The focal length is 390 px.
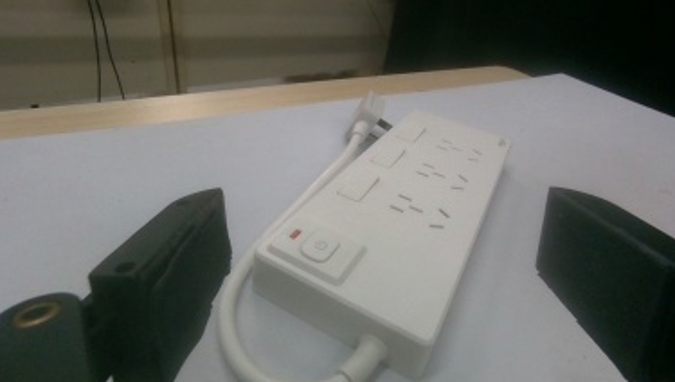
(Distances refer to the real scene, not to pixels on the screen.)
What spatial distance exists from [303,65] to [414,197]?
1.497m

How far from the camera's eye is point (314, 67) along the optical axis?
1647 mm

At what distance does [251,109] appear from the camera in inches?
15.22

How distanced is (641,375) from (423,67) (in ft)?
4.665

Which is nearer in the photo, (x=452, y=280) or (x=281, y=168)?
(x=452, y=280)

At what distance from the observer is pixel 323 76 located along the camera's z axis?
66.58 inches

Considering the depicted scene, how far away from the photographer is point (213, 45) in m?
1.379

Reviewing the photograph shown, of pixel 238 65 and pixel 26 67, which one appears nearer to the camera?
pixel 26 67

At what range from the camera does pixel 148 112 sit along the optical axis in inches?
14.07

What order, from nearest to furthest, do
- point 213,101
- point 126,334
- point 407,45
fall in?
point 126,334 → point 213,101 → point 407,45

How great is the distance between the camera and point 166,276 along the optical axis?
6.8 centimetres

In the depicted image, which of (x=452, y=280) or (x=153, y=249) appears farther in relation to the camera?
(x=452, y=280)

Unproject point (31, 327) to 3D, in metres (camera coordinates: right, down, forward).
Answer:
(-0.043, 0.019, 0.055)

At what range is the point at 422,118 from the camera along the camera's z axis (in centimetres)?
31.8

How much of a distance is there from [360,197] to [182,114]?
8.95 inches

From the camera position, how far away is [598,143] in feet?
1.262

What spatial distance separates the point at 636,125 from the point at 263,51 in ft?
4.301

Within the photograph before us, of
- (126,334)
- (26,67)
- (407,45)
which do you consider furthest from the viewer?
(407,45)

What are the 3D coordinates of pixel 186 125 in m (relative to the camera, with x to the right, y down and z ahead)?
(-0.118, -0.052, 0.306)

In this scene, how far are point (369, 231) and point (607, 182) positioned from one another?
245mm

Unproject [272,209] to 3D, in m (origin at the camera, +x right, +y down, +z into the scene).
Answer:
(-0.039, 0.011, 0.236)

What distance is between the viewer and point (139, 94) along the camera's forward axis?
1.306m

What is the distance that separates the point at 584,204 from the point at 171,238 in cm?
8.5
